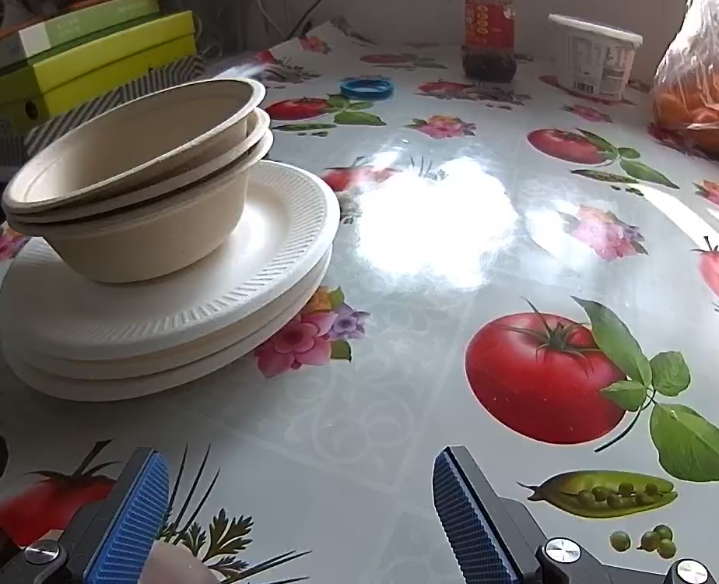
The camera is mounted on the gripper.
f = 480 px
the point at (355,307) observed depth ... 20.9 centimetres
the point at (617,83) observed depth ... 46.8 centimetres
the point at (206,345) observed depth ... 16.7 centimetres
